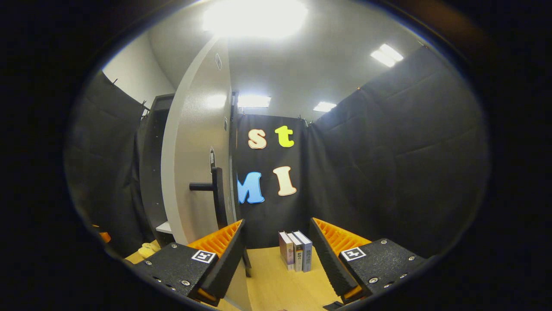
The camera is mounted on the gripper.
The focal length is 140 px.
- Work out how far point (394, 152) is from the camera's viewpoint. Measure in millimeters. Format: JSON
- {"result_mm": 519}
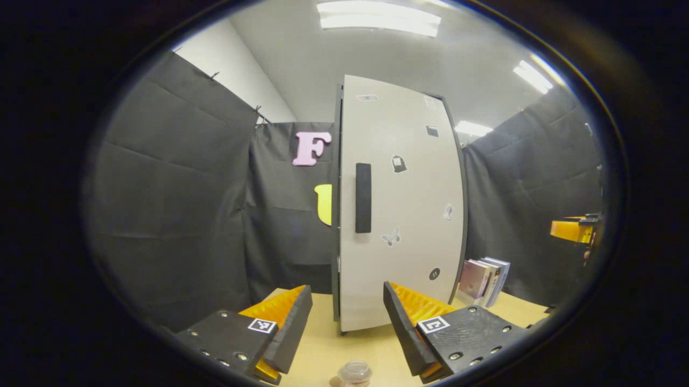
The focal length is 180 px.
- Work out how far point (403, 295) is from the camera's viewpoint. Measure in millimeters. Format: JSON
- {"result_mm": 102}
